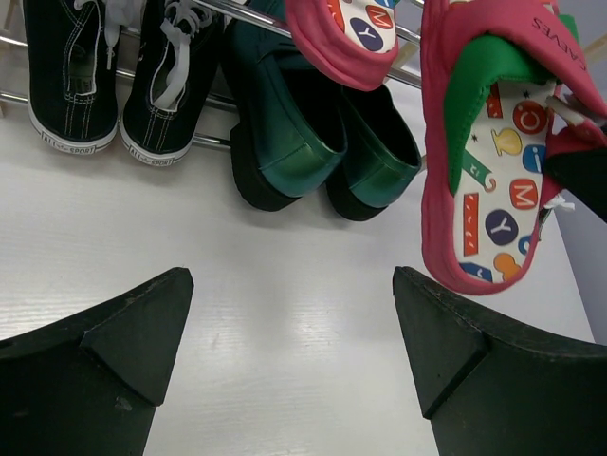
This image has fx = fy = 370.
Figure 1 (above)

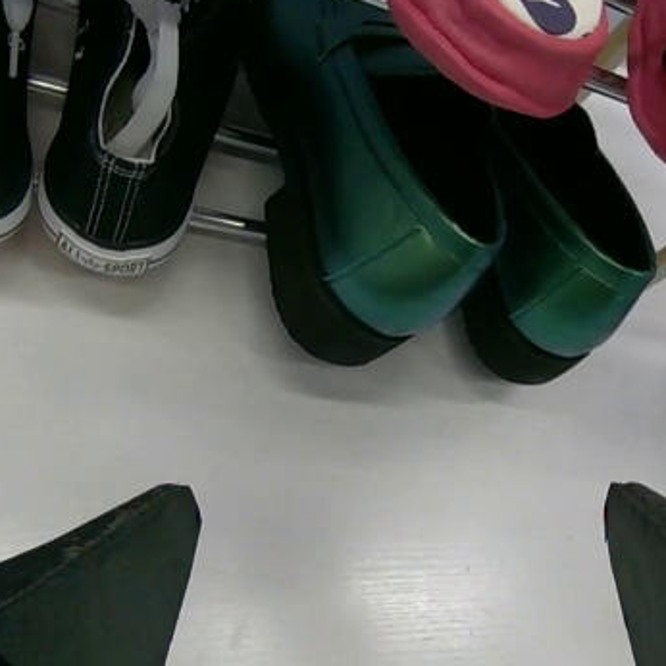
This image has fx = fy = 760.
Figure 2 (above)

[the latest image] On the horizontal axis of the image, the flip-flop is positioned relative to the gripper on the right.
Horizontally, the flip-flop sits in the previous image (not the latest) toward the right.
